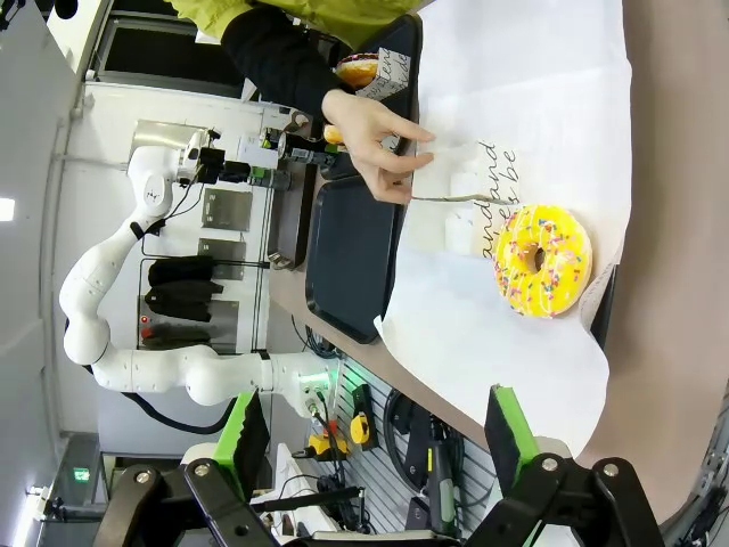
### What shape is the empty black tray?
The empty black tray is a rectangle with rounded corners.

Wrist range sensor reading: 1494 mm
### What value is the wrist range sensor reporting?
The wrist range sensor is reporting 1494 mm.

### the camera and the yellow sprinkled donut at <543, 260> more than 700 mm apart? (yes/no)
No.

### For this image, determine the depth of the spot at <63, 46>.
2391 mm.

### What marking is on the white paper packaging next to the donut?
Black handwriting-style lettering

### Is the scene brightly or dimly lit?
The scene is brightly lit, with ceiling lights visible at the edge of the view.

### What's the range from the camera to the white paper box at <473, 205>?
404 mm.

